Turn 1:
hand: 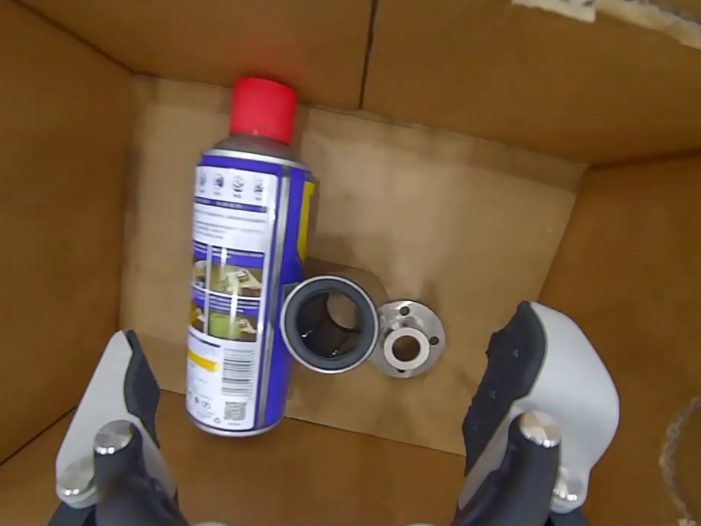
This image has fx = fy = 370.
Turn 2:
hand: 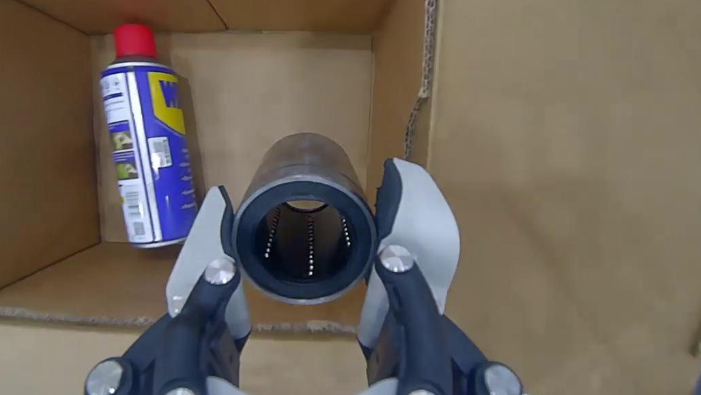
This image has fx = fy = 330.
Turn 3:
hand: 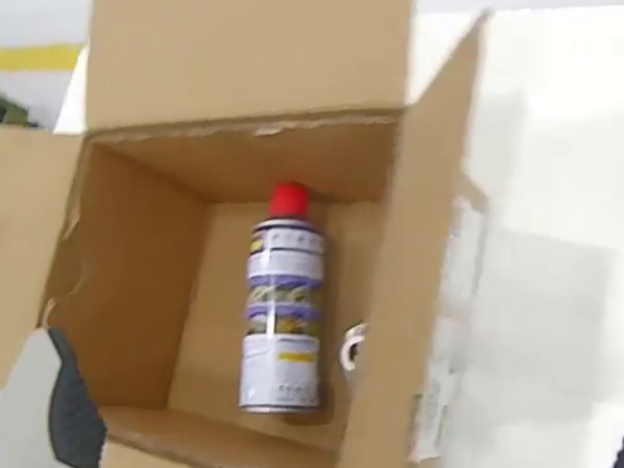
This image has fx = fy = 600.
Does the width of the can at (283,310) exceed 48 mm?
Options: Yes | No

Yes

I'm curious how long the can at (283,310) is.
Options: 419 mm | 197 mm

197 mm

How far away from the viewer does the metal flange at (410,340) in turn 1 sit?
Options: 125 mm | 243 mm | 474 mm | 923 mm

243 mm

